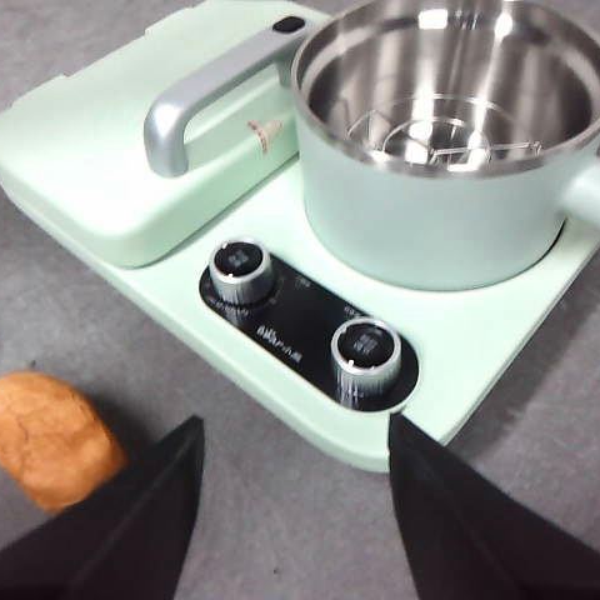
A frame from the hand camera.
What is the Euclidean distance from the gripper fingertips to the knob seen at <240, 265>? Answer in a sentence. Measured from the fingertips, the knob seen at <240, 265> is 18.7cm away.
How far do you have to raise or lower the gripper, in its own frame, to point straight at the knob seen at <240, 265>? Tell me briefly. You'd move 2.1cm down.
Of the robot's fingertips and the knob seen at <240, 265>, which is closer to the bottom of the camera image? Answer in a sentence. The robot's fingertips are closer to the bottom edge than the knob seen at <240, 265>.
